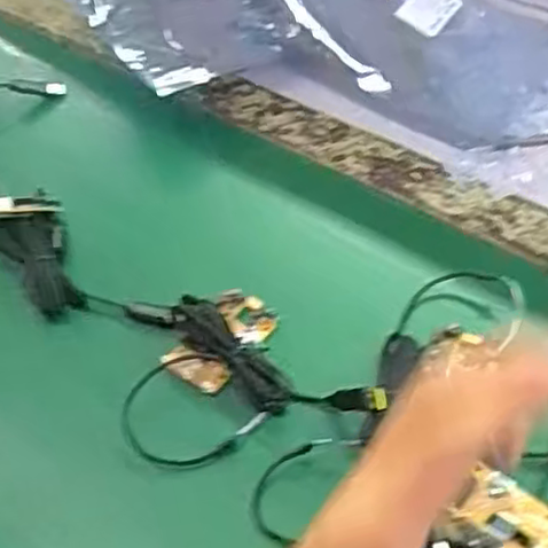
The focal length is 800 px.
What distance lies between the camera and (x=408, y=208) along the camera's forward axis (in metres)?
0.626

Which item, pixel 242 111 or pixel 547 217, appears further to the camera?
pixel 242 111

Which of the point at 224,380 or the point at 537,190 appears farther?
the point at 537,190

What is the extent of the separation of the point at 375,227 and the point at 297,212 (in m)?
0.063

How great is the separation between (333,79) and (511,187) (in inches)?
7.53

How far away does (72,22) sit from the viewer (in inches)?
33.75

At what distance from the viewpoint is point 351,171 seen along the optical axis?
2.170 feet

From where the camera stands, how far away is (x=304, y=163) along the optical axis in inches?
26.69

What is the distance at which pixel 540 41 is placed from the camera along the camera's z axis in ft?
2.402

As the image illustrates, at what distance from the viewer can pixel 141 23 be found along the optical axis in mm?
768

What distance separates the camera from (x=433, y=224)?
608 mm

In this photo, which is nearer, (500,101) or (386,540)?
(386,540)

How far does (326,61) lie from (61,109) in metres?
0.256

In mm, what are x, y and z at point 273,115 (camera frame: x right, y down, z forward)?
(0, -140, 726)

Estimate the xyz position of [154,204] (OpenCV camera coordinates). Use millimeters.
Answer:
(-98, -56, 670)

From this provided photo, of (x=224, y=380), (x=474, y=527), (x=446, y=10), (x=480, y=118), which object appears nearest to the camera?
(x=474, y=527)

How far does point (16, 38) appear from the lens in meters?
0.922

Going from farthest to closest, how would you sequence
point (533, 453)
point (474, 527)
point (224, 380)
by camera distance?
1. point (224, 380)
2. point (533, 453)
3. point (474, 527)

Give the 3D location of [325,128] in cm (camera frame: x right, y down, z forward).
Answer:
(4.4, -12.4, 70.1)

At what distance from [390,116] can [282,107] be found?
101mm

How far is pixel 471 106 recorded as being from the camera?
668 millimetres

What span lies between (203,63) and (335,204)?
169 mm

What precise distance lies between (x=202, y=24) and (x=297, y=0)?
0.092 m
